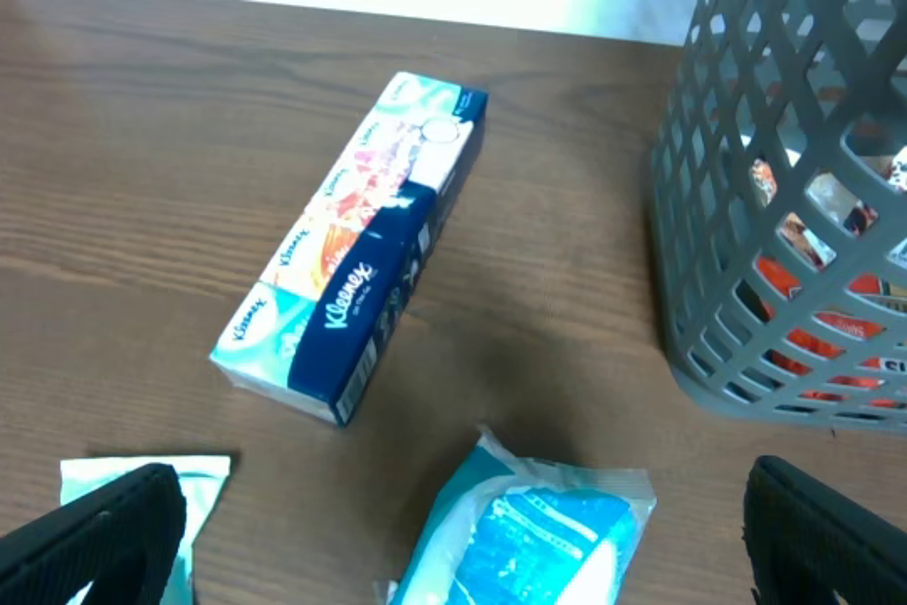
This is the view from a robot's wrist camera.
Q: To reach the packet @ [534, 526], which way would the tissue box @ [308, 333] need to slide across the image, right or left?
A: Right.
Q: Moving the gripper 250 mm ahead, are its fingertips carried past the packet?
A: Yes.
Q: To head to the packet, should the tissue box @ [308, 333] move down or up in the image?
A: Down.
